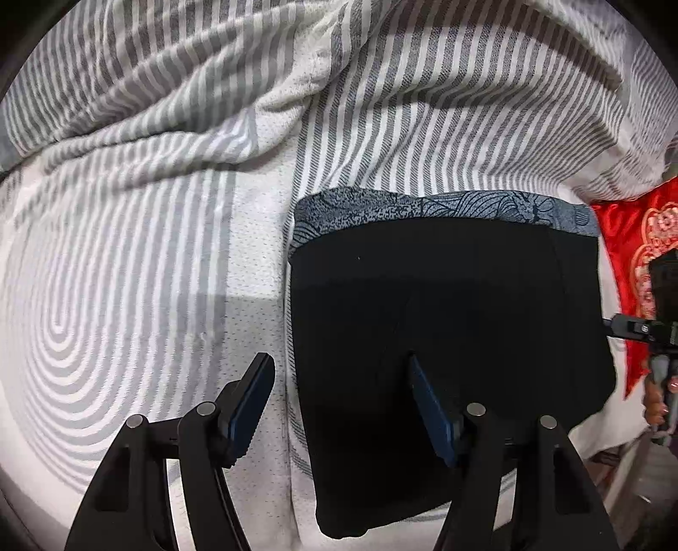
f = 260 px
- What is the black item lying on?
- It is lying on rumpled grey and white bedding, which seems to be on a bed.
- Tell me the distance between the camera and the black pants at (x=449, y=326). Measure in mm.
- 118 mm
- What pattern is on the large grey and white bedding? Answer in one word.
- Stripes
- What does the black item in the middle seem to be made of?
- Soft fabric
